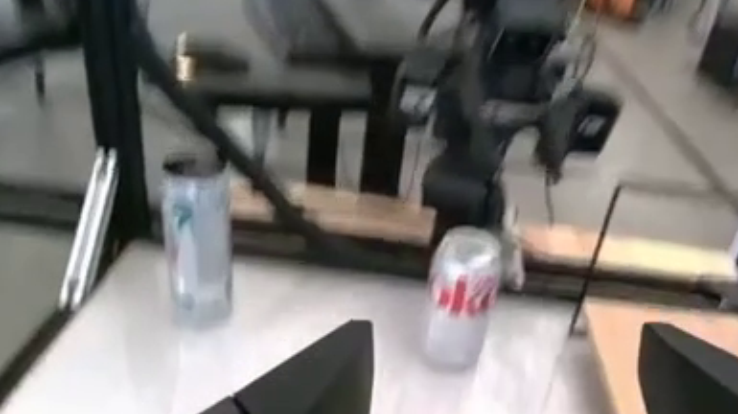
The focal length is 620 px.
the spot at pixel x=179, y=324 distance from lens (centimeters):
61
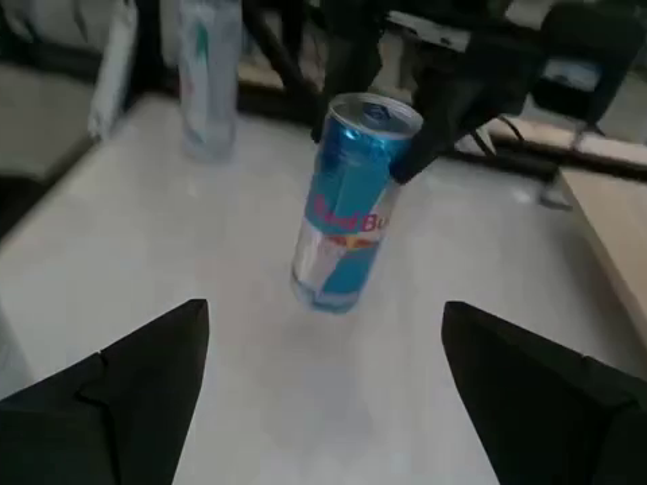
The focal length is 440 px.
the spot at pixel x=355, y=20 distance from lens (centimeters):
25
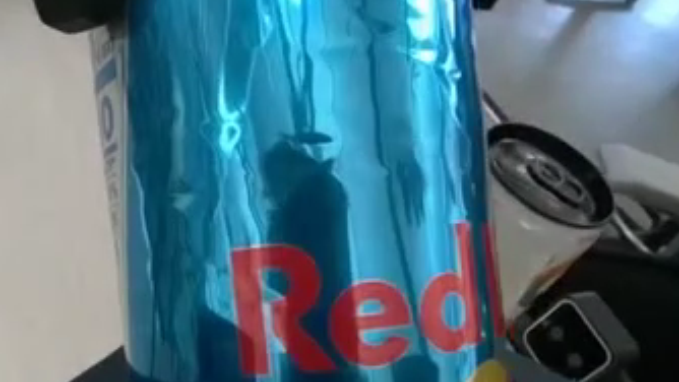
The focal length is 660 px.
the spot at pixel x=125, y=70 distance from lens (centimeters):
8
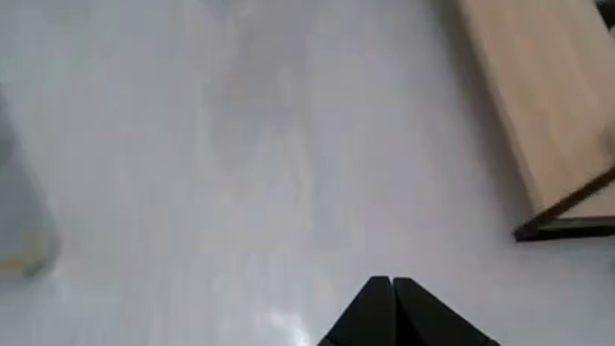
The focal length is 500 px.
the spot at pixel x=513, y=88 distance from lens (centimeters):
47
